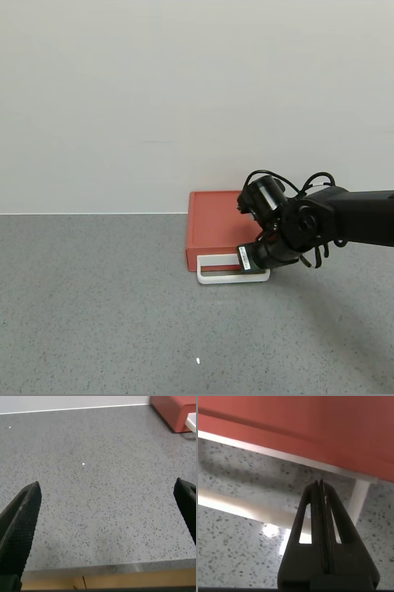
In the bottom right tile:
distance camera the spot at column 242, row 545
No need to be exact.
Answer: approx. 19 cm
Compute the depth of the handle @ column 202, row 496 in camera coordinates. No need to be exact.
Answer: approx. 13 cm
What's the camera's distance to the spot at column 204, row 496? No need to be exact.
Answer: approx. 13 cm
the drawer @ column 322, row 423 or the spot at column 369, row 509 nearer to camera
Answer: the drawer @ column 322, row 423
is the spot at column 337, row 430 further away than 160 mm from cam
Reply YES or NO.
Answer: NO
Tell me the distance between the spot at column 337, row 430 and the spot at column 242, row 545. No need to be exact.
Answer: approx. 15 cm
